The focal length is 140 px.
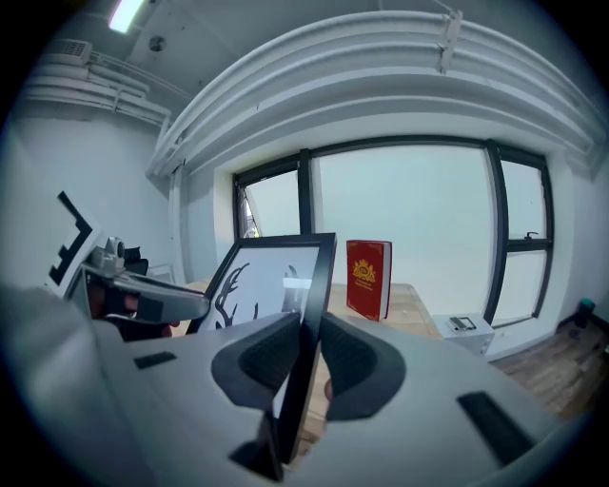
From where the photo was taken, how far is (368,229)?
3.615ft

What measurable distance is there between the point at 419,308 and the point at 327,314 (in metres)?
0.573

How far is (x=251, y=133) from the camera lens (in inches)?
40.84

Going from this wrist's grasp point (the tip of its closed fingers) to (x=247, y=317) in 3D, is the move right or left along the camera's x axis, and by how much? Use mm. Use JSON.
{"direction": "left", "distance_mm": 53}

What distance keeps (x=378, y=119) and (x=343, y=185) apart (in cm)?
56.2

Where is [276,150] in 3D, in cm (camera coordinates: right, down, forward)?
(-29.1, -80.7, 113.0)

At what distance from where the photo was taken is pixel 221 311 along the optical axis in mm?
133

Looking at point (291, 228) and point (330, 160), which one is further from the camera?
point (291, 228)

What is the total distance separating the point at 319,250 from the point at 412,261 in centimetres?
117.1

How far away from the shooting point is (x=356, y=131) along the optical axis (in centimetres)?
88.6

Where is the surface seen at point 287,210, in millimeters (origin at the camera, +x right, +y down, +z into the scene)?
(-211, -305, 1380)

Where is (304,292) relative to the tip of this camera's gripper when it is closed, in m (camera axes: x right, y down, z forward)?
(0.003, -0.008, 0.016)

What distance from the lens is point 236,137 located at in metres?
1.104

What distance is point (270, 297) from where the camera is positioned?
129 mm

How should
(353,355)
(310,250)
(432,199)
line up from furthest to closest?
1. (432,199)
2. (310,250)
3. (353,355)

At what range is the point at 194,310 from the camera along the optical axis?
0.112 m

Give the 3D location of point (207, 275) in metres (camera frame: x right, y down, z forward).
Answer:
(-1.165, 0.389, 1.425)

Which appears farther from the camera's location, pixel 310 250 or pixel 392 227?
pixel 392 227

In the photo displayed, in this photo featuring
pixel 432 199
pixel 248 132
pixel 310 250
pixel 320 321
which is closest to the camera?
pixel 320 321

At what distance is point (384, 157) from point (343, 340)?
4.324ft

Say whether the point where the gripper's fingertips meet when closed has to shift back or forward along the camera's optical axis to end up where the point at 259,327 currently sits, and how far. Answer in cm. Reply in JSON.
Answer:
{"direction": "back", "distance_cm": 3.1}

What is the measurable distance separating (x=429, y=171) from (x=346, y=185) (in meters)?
0.693

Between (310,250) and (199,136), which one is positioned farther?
(199,136)

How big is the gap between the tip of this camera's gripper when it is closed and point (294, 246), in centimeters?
6.5

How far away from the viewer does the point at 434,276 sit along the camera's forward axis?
91.4 centimetres

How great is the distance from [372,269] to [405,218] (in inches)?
32.22

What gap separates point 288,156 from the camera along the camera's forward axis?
1.237 m
